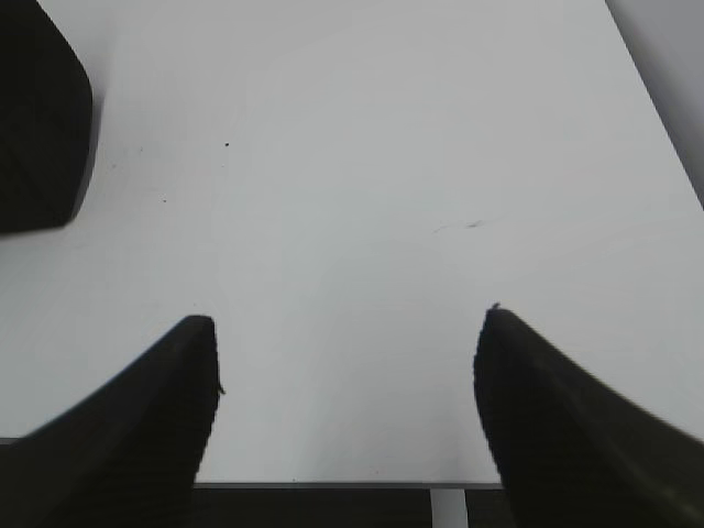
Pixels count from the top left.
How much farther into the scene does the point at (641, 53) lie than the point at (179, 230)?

The additional distance from the camera to the point at (641, 53), beyond the point at (179, 230), is 13.1 cm.

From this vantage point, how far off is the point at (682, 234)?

The point at (682, 234) appears at a camera distance of 39.9 cm.

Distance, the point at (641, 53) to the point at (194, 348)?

The distance from the point at (641, 53) to the point at (194, 348) is 57.3 cm.

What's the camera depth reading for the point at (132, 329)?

The range from the camera to the point at (132, 329) is 36.1 cm.

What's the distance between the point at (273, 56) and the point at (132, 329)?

A straight line from the point at (273, 56) to the point at (132, 329) would be 28.7 cm long.

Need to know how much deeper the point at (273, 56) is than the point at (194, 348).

The distance from the camera to the point at (273, 56) minus the distance to the point at (194, 348) comes out to 41.0 cm.

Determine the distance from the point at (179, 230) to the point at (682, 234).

Measured in 3D, the distance from the point at (179, 230) to the point at (682, 234) is 37.1 cm.

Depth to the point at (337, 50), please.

From the lens, the point at (337, 50) is about 51.6 cm away.

